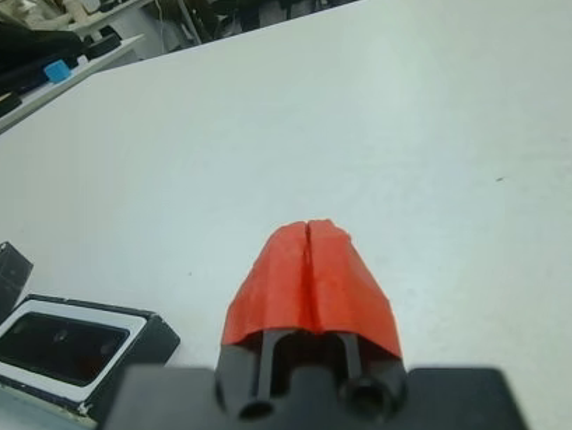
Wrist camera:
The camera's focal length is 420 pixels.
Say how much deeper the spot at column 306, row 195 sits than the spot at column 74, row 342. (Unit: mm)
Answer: 65 mm
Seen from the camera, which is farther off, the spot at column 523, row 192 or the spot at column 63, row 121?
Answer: the spot at column 63, row 121
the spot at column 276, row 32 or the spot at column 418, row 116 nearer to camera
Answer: the spot at column 418, row 116
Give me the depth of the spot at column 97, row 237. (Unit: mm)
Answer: 316 mm
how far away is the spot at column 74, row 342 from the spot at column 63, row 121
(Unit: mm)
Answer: 576 mm
